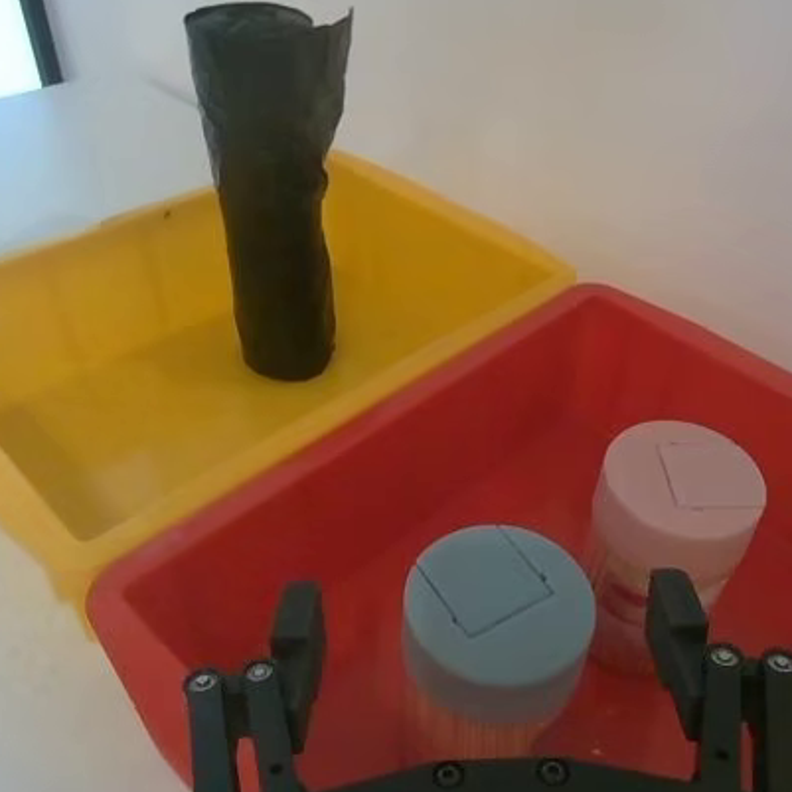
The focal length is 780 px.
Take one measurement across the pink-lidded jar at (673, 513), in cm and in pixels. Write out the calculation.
Real span ≈ 8.9 cm
Edges: (622, 668), (702, 428)
Apparent span = √((702 - 622)² + (668 - 428)²) = 253 px
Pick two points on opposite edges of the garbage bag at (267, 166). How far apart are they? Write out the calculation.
Real span ≈ 16.2 cm
Edges: (267, 4), (267, 376)
Apparent span = 376 - 4 = 372 px
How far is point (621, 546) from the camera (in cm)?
23.8
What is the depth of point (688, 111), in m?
0.368
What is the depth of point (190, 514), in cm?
23.2
